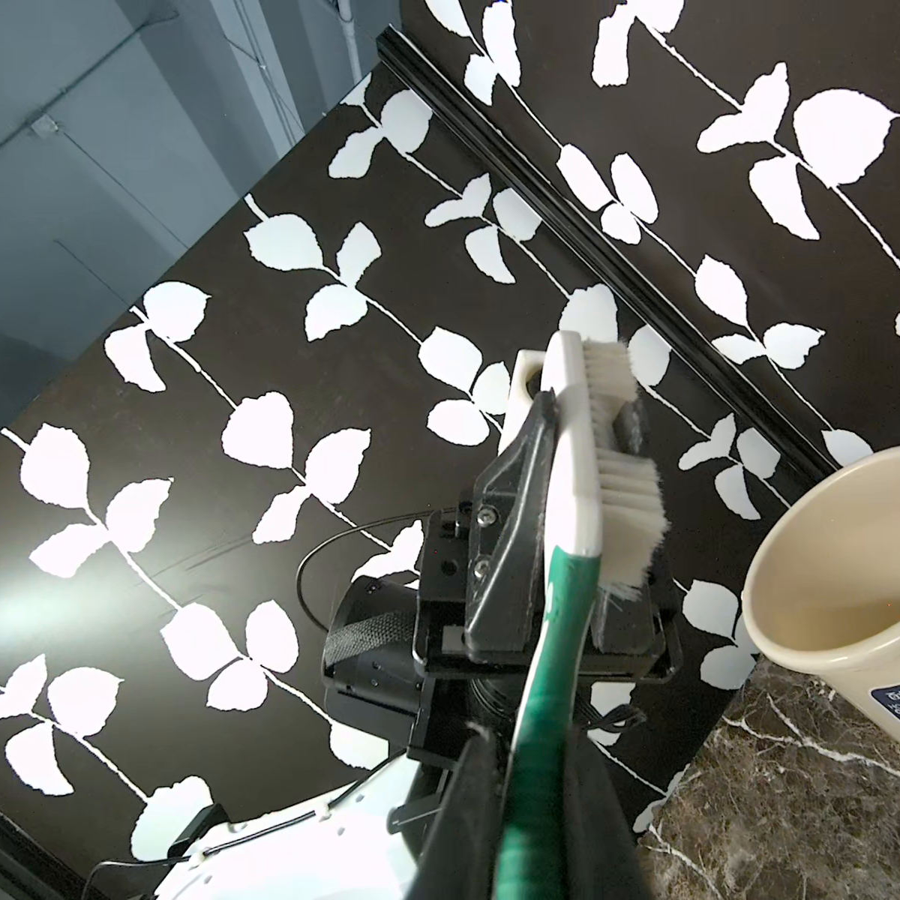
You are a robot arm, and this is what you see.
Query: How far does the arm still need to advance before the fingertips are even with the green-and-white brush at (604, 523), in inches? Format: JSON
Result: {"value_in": 1.6}
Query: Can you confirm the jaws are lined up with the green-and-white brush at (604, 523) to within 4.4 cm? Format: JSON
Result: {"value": true}
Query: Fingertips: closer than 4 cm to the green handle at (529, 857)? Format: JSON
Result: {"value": true}
